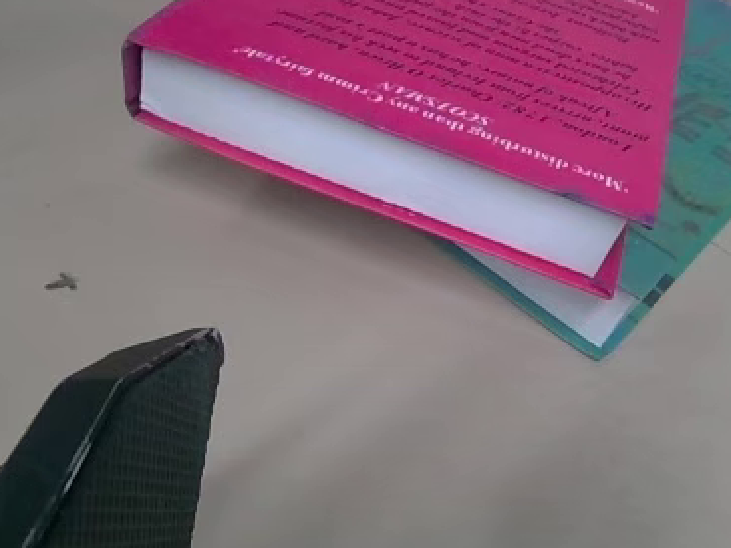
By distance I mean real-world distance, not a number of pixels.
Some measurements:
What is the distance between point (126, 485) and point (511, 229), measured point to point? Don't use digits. Seventeen centimetres.
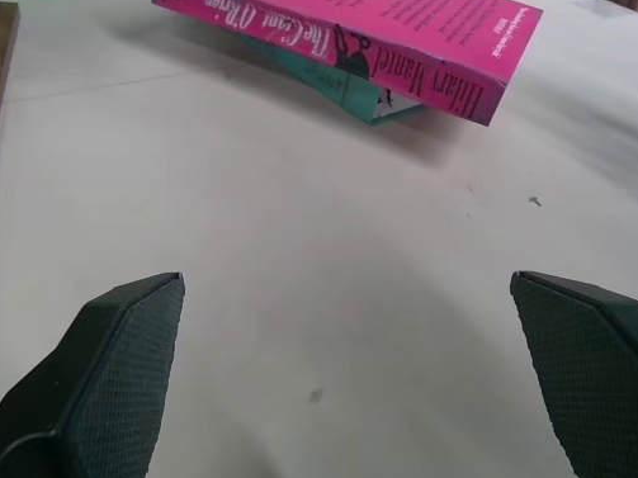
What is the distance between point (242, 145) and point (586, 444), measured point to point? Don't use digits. Twenty-three centimetres.
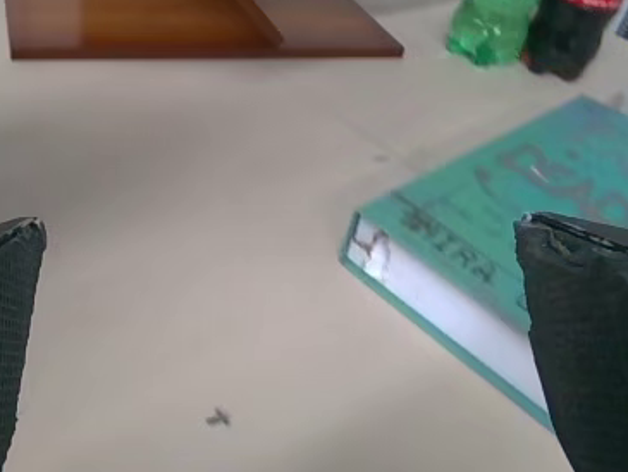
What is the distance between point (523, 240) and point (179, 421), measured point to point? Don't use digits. Seventeen centimetres.
